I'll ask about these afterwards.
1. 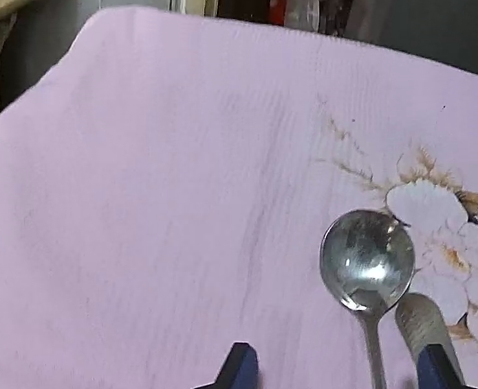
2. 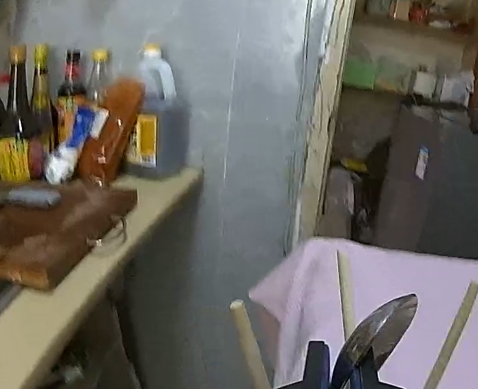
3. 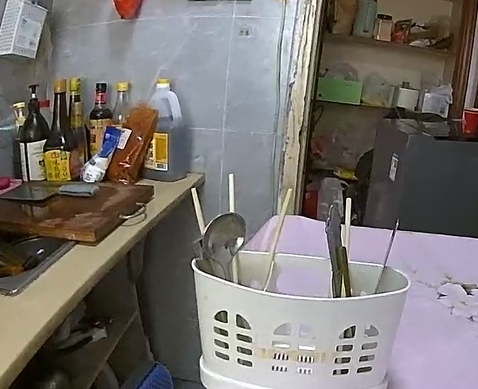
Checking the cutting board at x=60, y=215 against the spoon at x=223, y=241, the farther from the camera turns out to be the cutting board.
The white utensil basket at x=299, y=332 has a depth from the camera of 31 cm.
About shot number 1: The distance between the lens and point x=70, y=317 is 15 cm.
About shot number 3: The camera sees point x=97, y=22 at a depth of 102 cm.
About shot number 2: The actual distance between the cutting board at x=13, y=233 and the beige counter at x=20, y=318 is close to 15 cm.
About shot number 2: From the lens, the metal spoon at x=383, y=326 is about 11 cm away.
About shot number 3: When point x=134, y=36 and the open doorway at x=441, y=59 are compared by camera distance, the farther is the open doorway at x=441, y=59.
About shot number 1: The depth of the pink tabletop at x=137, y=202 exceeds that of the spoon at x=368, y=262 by 4 cm.
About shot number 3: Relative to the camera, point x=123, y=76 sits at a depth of 105 cm.
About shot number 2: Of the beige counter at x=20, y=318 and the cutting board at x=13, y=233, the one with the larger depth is the cutting board.
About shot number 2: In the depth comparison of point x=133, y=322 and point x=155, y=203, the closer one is point x=155, y=203.
